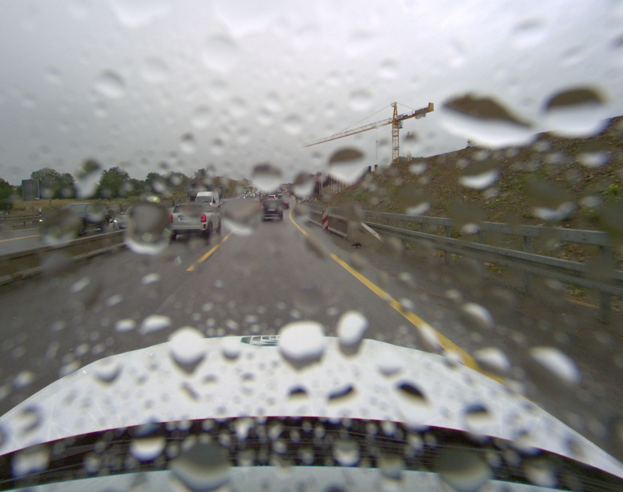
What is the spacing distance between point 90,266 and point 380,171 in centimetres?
3748

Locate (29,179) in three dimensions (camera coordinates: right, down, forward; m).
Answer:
(-20.87, -4.72, 23.08)

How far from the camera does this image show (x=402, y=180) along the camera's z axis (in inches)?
1192

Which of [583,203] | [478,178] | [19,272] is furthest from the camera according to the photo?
[478,178]

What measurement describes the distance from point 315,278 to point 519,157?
1226cm

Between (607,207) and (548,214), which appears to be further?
(548,214)

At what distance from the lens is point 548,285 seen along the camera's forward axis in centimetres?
765

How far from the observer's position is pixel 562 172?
1487cm

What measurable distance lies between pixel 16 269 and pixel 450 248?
9256 mm

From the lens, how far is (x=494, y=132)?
98.3 feet

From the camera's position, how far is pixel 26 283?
22.2 ft

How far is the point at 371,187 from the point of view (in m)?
35.7

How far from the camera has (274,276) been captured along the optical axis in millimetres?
7289

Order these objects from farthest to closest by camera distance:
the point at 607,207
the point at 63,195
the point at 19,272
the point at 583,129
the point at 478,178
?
the point at 478,178 → the point at 583,129 → the point at 63,195 → the point at 607,207 → the point at 19,272

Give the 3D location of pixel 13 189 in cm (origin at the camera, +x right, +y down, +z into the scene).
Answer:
(-1892, -342, 1977)

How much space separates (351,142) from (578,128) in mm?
10683

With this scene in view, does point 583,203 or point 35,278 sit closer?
point 35,278

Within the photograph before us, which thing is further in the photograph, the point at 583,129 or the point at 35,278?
the point at 583,129

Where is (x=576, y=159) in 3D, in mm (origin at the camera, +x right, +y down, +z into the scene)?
(10342, -3497, 15232)

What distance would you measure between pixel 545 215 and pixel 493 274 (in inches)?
222

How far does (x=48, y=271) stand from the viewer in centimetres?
764

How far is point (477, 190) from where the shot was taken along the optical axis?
59.8 feet

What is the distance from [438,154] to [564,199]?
19.2 m
